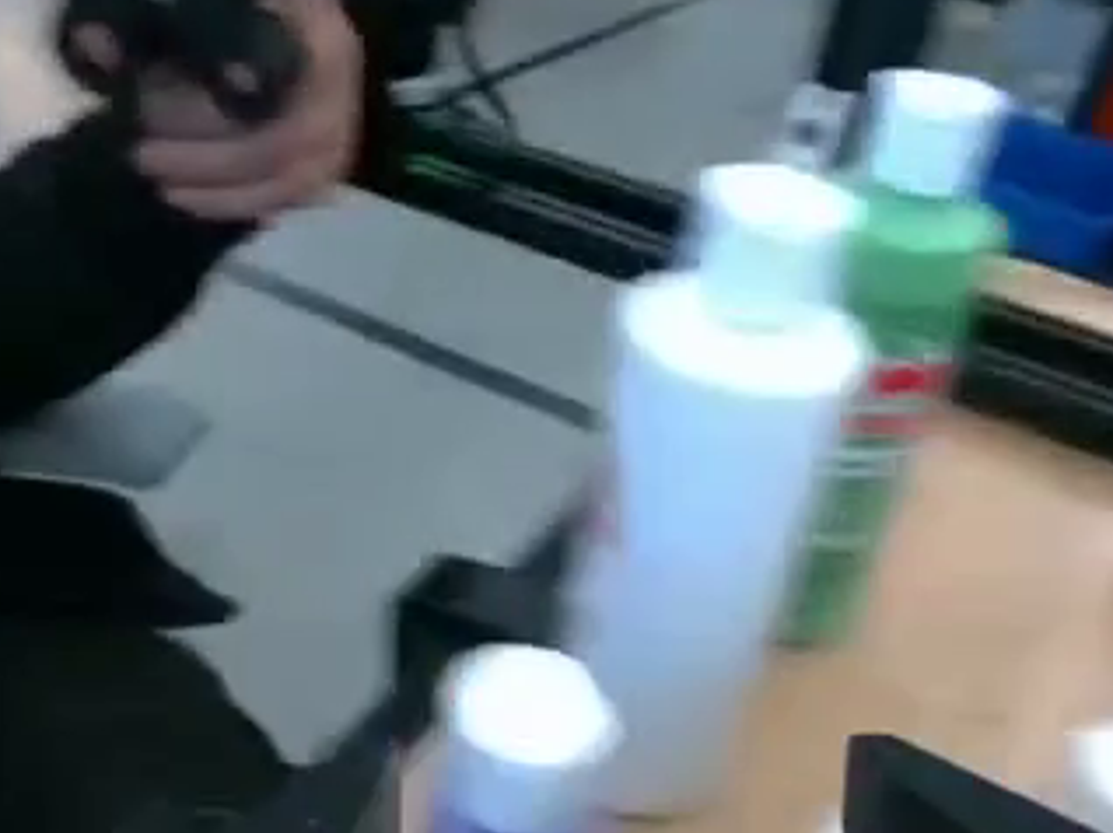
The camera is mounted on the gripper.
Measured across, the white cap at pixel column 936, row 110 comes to three centimetres.
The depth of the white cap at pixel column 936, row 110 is twenty-seven centimetres.
